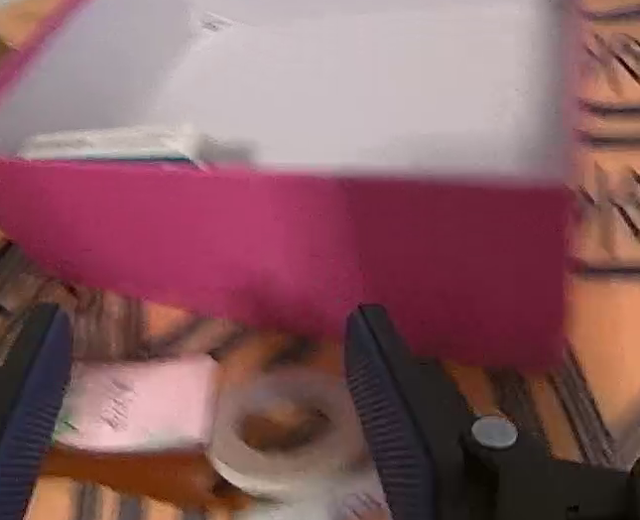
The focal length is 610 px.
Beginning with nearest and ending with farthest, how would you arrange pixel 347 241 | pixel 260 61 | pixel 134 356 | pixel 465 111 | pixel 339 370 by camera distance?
pixel 347 241 → pixel 339 370 → pixel 134 356 → pixel 465 111 → pixel 260 61

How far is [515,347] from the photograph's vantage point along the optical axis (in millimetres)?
208

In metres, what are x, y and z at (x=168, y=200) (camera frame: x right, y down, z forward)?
(-0.051, -0.020, 0.202)

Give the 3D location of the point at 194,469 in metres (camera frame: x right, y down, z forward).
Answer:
(-0.043, 0.079, 0.215)

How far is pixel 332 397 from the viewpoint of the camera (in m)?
0.23

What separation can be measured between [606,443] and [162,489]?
0.533 ft

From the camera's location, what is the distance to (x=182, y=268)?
0.25 metres

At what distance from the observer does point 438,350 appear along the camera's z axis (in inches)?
9.03

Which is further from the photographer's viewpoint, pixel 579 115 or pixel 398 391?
pixel 579 115

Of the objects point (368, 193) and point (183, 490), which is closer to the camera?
point (368, 193)

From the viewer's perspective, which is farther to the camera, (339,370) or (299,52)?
(299,52)

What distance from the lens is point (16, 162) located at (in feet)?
0.73

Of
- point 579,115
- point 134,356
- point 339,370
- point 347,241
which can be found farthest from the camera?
point 134,356

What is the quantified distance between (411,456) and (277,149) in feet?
0.91

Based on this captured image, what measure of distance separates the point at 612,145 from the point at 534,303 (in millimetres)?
136

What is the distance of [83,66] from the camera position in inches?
13.63

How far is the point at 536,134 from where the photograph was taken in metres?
0.29

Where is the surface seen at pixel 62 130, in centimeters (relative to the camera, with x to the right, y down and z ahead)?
(-15.4, -7.6, 33.8)

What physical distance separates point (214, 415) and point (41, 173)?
122mm

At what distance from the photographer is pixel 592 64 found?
0.995 feet

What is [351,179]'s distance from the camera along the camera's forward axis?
0.527 feet

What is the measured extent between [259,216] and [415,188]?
0.06m

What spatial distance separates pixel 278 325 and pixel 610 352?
0.14m
